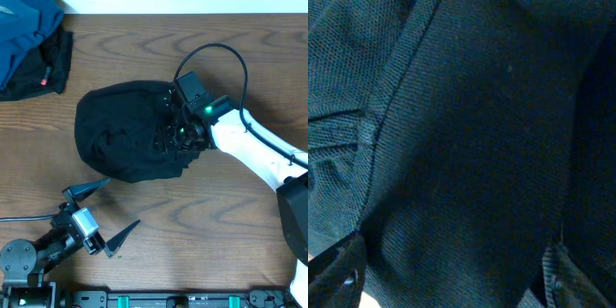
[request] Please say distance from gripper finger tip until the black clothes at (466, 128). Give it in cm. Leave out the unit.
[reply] 4.3
